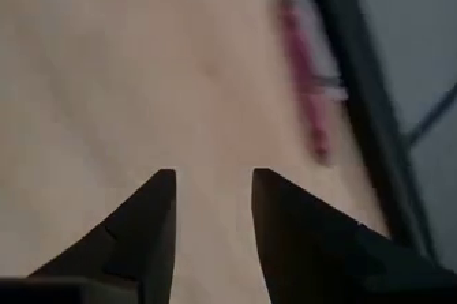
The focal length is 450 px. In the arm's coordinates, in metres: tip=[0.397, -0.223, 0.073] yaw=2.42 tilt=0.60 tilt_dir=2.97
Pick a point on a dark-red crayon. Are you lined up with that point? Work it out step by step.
Dark-red crayon: at (304, 78)
Spot straight below the gripper: (104, 144)
Offset right in the image ≈ 0.109 m
Offset up in the image ≈ 0.026 m
Image right, in the arm's axes = (cos(yaw), sin(yaw)) = (cos(2.42), sin(2.42)) = (-0.751, 0.661)
Image up, in the arm's axes = (-sin(yaw), cos(yaw)) = (-0.661, -0.751)
Move = offset right * image right + offset up * image up = 0.109 * (-0.751, 0.661) + 0.026 * (-0.661, -0.751) = (-0.099, 0.053) m
Goal = tip + move = (0.397, -0.223) + (-0.099, 0.053) = (0.298, -0.170) m
Distance to move = sqrt((-0.099)^2 + 0.053^2) = 0.112 m
Lined up (within 0.02 m)? 0.112 >= 0.02, so no
